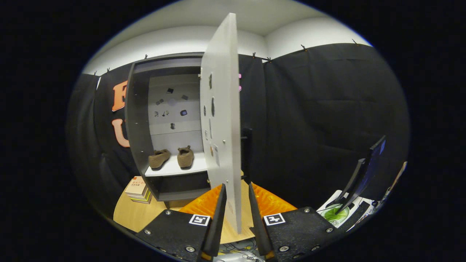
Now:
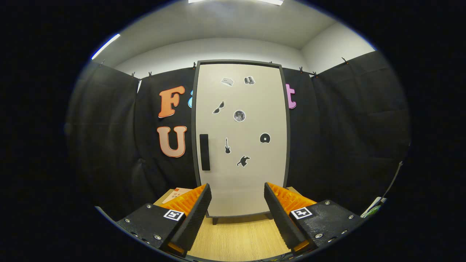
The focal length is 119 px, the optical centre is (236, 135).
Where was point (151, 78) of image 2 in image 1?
[108, 73]
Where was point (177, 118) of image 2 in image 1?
[127, 110]
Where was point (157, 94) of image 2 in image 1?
[111, 89]
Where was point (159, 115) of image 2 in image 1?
[113, 109]
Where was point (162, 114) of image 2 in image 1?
[115, 108]
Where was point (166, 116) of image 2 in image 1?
[118, 109]
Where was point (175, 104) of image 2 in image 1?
[126, 97]
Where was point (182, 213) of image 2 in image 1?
on the gripper
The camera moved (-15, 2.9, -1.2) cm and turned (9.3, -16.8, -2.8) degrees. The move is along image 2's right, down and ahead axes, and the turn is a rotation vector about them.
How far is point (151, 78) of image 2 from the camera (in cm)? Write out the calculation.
Same point in image 1: (108, 73)
Lens distortion: too large to triangulate
Depth: about 87.4 cm
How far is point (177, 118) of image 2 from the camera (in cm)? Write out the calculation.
Same point in image 1: (127, 110)
Lens distortion: too large to triangulate
Depth: about 91.9 cm
